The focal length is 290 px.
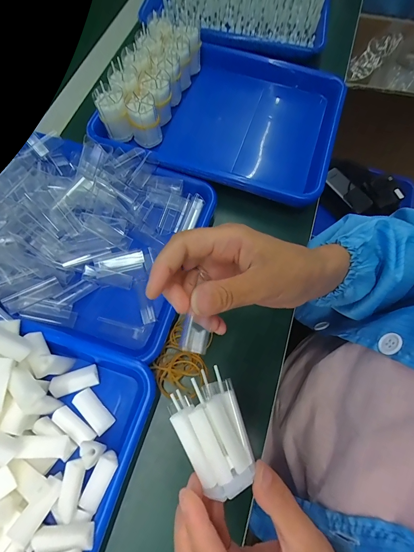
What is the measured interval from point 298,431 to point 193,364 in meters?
0.15

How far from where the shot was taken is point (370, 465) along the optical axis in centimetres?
22.2

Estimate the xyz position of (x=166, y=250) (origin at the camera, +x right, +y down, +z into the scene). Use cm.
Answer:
(-2.6, -1.6, 18.4)

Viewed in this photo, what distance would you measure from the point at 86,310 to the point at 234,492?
9.69 inches

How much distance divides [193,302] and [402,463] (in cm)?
18.9

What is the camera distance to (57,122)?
0.60 m

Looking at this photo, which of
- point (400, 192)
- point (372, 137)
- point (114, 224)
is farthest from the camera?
point (372, 137)

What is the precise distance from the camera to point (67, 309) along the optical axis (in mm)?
326

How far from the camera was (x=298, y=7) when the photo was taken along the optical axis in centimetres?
51.5

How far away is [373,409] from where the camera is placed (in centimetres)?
23.5

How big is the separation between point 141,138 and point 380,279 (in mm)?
349

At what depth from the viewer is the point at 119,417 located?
0.29 m

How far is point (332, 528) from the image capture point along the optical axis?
23.2cm

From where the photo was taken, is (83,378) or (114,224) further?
(114,224)

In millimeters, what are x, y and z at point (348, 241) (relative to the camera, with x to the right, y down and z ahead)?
(125, -30, 253)

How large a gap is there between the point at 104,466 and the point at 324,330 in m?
0.28

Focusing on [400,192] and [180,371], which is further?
[400,192]

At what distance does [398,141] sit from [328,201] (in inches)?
18.46

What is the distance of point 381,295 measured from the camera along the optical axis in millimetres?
271

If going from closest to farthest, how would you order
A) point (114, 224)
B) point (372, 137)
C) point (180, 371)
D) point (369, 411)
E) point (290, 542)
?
point (290, 542)
point (369, 411)
point (180, 371)
point (114, 224)
point (372, 137)

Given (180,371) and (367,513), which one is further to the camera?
(180,371)

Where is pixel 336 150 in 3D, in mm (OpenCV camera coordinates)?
(483, -468, 1072)

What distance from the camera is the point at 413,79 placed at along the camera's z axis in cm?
91.8
